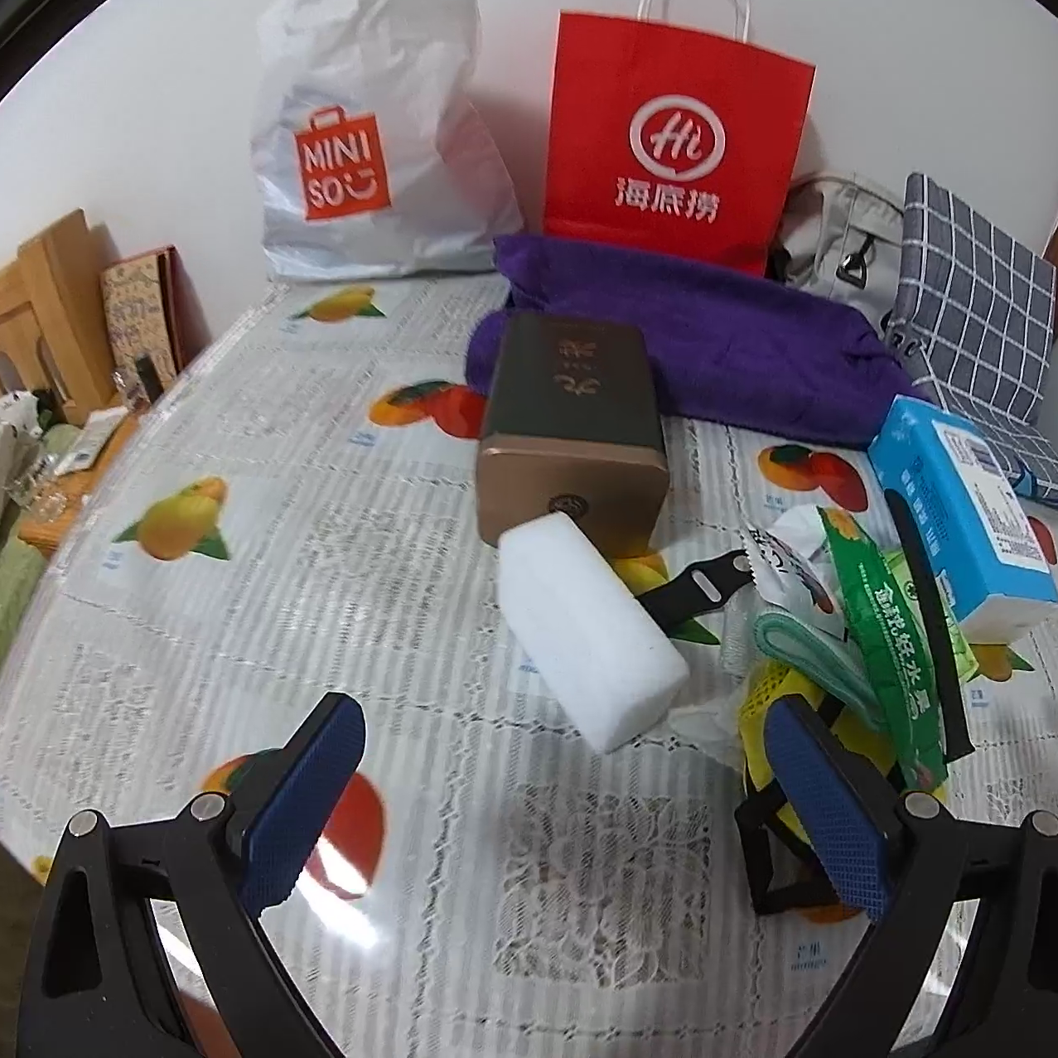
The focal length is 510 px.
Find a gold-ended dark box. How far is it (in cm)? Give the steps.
Location: (572, 427)
Edges: (483, 425), (664, 444)
Size in the image = √((664 - 483)² + (444 - 425)²) = 182 px
Actual size ≈ 7.6 cm
Distance = focal length · actual size / size in the image = 510 · 7.6 / 182 = 21.3 cm
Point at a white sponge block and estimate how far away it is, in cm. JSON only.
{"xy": [595, 644], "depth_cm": 16.3}
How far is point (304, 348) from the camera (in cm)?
33.3
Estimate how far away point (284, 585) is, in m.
0.217
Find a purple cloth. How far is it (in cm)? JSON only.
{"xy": [751, 353], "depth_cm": 37.8}
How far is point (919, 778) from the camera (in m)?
0.142
